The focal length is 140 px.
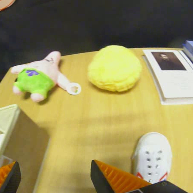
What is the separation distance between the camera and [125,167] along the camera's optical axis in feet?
1.017

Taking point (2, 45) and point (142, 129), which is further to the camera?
point (2, 45)

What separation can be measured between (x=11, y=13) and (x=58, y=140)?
799 mm

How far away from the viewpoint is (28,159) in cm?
28.8

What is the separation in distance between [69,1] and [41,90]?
1.724 feet

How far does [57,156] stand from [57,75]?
0.354 m

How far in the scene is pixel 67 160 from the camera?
0.348m

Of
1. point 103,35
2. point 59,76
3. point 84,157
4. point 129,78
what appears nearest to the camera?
point 84,157

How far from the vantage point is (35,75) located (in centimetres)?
48.7

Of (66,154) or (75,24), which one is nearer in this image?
(66,154)

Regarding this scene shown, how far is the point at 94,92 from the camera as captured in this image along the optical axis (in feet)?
1.679

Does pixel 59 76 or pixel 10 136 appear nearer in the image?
pixel 10 136

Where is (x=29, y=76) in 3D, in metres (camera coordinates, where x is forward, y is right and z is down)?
(0.485, -0.246, -0.092)

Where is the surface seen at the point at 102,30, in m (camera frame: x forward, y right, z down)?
(0.667, 0.054, -0.391)

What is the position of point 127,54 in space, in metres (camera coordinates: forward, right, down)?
(0.434, 0.105, -0.151)

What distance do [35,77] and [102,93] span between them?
0.824 feet

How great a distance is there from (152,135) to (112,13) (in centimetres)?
62.6

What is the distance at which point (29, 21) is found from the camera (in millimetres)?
616

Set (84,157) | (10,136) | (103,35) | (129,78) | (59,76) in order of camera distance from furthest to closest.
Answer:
(103,35) → (59,76) → (129,78) → (84,157) → (10,136)

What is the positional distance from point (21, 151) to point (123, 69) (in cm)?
37.4

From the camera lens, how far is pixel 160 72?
1.495ft

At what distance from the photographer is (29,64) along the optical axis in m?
0.543

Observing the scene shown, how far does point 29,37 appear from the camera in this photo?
0.703m
